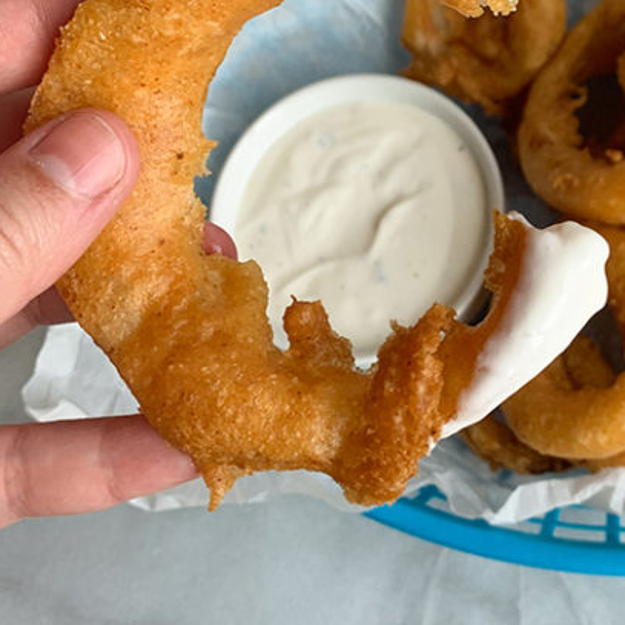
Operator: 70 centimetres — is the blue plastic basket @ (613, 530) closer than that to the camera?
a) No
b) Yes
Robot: b) Yes
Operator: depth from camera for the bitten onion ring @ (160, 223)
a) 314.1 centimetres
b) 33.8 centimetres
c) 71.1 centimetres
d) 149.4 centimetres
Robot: b) 33.8 centimetres
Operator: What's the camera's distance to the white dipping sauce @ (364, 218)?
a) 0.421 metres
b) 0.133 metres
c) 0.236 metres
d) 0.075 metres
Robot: a) 0.421 metres
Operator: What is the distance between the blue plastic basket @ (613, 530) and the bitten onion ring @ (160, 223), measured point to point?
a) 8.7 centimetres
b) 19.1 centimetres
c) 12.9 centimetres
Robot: c) 12.9 centimetres
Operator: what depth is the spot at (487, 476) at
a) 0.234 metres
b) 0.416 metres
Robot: b) 0.416 metres
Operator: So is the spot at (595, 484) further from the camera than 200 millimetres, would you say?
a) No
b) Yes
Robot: b) Yes
